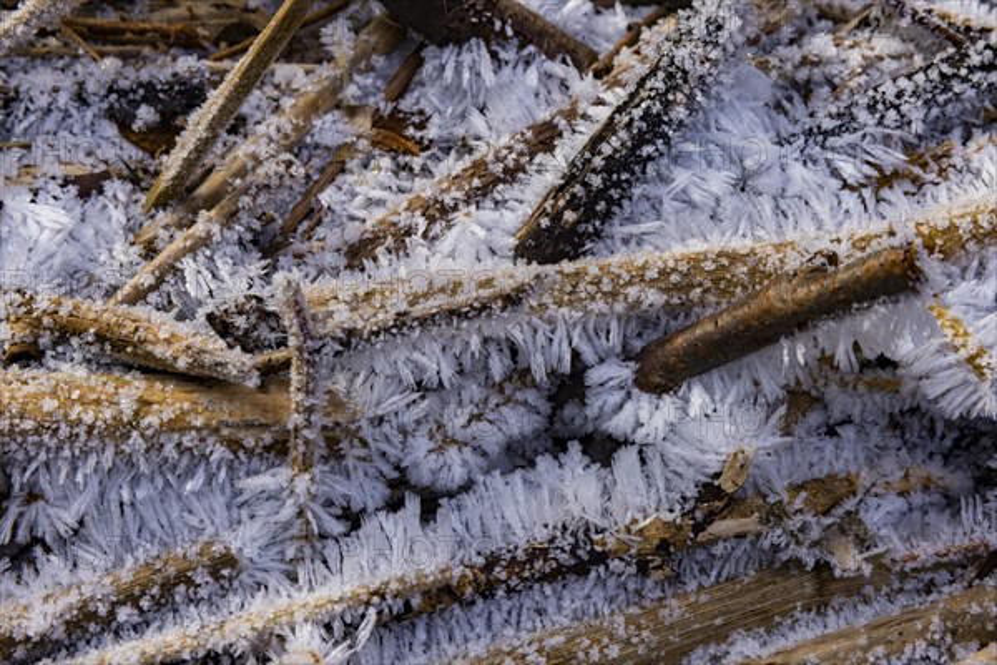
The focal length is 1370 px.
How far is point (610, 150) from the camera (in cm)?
30.3
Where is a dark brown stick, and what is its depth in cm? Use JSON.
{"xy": [487, 165], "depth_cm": 31.4}
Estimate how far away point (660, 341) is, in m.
0.30
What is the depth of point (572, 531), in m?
0.29
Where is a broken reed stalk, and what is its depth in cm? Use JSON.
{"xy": [627, 278], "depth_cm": 29.4}
